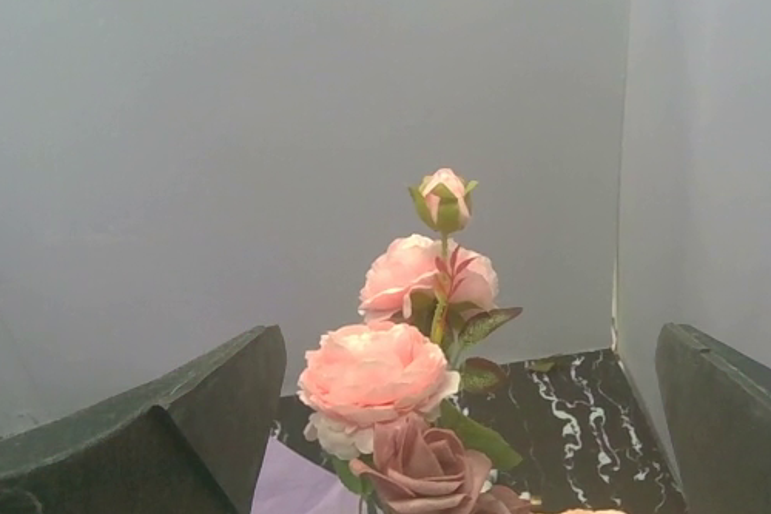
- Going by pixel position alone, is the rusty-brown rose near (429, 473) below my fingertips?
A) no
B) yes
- B) yes
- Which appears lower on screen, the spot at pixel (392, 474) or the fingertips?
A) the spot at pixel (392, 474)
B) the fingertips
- A) the spot at pixel (392, 474)
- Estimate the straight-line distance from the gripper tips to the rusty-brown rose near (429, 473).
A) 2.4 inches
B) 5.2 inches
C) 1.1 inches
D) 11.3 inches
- B) 5.2 inches
